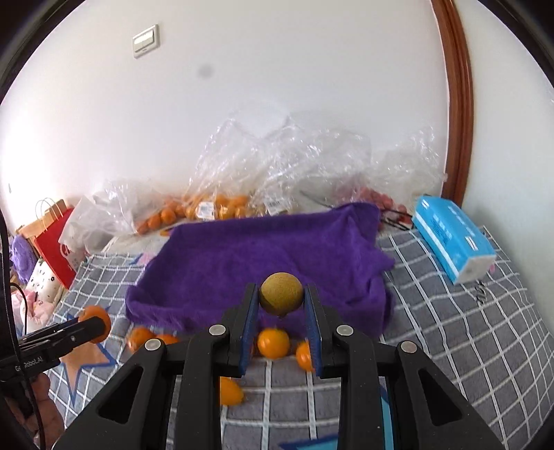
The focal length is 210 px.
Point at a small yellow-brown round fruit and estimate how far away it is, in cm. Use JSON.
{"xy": [281, 293], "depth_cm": 11.1}
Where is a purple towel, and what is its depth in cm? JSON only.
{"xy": [200, 272], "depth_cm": 32.2}
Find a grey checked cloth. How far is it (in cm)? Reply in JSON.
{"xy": [276, 406], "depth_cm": 15.5}
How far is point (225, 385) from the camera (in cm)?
15.9
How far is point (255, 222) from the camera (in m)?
0.379
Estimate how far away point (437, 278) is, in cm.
23.6
